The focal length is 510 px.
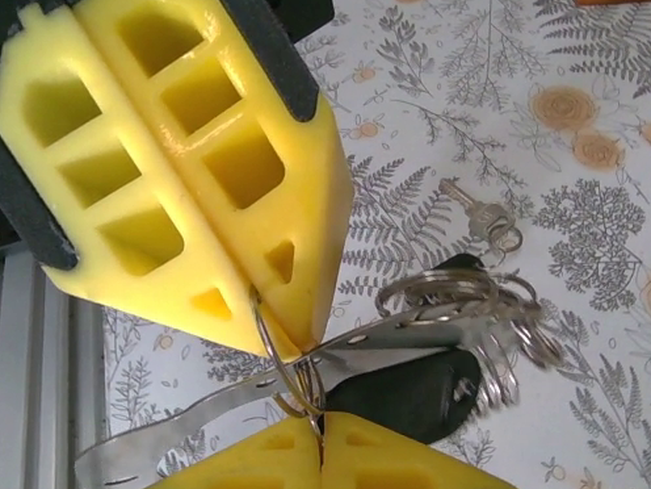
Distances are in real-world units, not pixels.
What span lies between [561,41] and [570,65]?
2.7 centimetres

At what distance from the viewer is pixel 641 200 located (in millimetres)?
299

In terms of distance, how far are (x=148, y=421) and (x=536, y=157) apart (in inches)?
10.89

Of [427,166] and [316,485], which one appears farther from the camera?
[427,166]

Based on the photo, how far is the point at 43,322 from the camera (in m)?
0.31

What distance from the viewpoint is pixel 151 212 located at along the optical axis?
78 mm

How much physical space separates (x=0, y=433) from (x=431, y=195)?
0.927 feet

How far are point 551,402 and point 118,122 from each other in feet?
0.79

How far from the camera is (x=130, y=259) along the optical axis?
0.08 m

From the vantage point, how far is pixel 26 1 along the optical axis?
76 mm

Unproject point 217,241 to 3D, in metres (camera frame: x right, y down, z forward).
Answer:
(-0.016, 0.000, 0.076)

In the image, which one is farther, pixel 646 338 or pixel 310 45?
pixel 310 45

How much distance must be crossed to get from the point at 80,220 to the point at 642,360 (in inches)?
10.51

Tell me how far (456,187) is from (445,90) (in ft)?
0.29

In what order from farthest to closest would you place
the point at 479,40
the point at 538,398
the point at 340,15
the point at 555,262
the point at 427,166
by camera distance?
1. the point at 340,15
2. the point at 479,40
3. the point at 427,166
4. the point at 555,262
5. the point at 538,398

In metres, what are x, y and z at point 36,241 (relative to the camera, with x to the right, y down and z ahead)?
(-0.043, 0.000, 0.075)

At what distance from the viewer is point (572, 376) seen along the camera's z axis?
9.92 inches

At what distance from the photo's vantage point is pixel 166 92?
76 mm

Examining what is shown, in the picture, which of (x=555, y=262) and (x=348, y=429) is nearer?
(x=348, y=429)

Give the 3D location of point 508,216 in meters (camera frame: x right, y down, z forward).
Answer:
(0.107, -0.017, 0.303)

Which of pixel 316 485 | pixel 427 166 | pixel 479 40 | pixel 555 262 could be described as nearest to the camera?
pixel 316 485

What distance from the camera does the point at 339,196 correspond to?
85 mm

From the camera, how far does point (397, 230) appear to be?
310mm
